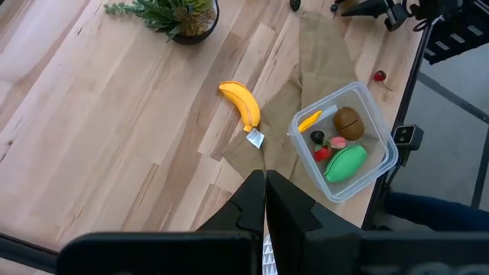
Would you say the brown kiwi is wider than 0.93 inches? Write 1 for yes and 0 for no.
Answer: 1
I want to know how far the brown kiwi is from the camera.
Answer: ~18.2 inches.
